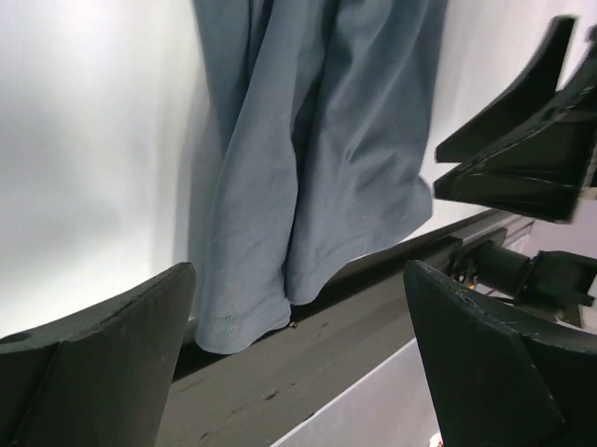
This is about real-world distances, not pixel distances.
the spot at 346,222–the spot at 214,42 distance: 5.7 inches
distance the spot at 385,251 to the spot at 212,323: 8.4 inches
lens-to-spot at 346,222 distance: 10.2 inches
the spot at 213,383 / the spot at 223,419 distance: 1.5 inches
measured depth of the spot at 214,42: 6.3 inches
closest between the spot at 212,323 and the spot at 223,419: the spot at 212,323
